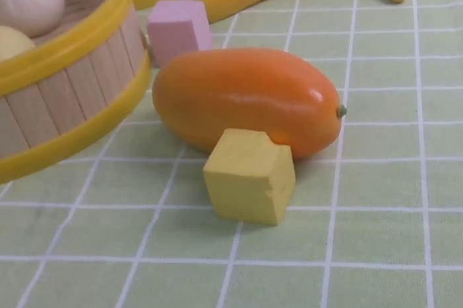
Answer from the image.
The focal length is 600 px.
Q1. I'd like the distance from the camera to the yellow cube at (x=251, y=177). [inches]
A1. About 11.5 inches.

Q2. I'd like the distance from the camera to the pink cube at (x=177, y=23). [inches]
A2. About 16.3 inches.

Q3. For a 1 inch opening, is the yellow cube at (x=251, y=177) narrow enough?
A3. No.

